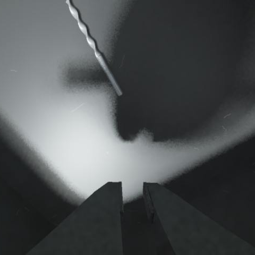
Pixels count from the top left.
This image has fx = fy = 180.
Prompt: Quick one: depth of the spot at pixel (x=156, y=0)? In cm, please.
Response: 8.9

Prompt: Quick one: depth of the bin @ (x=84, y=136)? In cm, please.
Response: 11.1

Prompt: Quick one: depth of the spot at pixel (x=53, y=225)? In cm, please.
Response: 13.5

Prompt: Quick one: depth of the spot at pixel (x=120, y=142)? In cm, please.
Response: 11.4

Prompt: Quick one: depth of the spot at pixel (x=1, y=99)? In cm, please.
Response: 10.0

